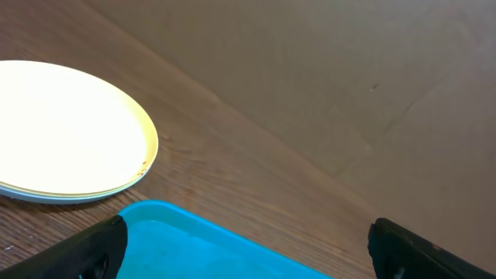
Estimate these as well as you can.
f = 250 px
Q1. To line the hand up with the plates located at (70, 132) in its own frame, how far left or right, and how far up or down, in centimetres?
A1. 19.7 cm left and 4.1 cm down.

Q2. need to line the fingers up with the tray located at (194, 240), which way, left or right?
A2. Left.

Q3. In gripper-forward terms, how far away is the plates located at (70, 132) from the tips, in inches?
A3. About 7.0 in.

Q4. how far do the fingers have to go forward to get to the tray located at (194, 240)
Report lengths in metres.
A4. About 0.126 m.

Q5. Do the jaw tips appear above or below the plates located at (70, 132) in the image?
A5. Below.

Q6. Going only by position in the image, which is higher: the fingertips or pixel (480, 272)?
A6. The fingertips.

